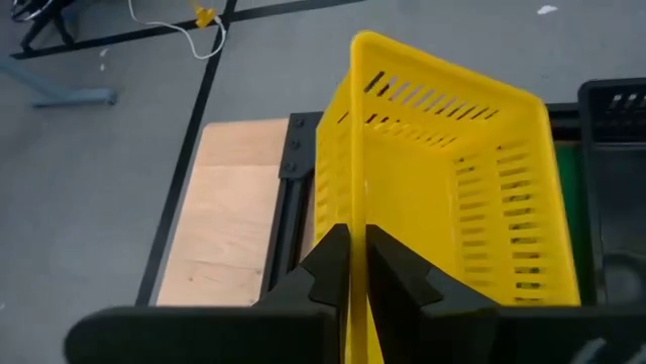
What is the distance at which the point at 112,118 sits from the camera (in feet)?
5.501

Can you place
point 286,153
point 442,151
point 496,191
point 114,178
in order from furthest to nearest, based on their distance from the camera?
point 114,178 > point 286,153 > point 442,151 > point 496,191

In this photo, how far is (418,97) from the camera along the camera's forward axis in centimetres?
16.6

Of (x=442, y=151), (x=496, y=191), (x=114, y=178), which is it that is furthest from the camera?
(x=114, y=178)

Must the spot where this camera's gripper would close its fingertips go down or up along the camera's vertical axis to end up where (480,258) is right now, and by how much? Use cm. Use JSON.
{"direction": "down", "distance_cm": 2.1}

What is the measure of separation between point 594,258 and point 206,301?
276 mm

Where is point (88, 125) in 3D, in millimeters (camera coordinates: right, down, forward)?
(-1265, -317, 1725)

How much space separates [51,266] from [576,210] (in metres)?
1.927

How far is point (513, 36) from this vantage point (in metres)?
1.110

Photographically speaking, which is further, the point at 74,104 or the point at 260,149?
the point at 74,104

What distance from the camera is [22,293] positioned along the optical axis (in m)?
1.475

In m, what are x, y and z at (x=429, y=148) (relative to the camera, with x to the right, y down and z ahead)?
(0.063, -0.023, 0.200)

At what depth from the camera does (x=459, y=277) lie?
185mm

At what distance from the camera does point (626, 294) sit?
7.29 inches

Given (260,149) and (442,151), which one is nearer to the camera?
(442,151)

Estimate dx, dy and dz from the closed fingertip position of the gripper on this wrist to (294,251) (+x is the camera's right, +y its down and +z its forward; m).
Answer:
(-0.034, 0.032, 0.143)

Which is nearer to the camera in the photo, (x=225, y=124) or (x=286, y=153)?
(x=286, y=153)

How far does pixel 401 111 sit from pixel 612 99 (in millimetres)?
125

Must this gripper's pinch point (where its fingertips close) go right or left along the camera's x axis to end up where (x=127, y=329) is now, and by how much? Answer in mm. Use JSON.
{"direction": "left", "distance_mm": 32}

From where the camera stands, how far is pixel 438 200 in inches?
7.64

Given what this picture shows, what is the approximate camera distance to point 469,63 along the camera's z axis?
3.706 ft

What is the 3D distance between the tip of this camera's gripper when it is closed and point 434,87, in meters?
0.095

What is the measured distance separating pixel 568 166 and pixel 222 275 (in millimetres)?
275

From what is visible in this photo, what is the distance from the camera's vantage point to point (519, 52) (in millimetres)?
1086

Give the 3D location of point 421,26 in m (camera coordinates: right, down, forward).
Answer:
(0.365, -0.605, 1.240)

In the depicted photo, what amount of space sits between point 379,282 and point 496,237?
118 millimetres

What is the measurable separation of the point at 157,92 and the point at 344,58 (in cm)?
96.7
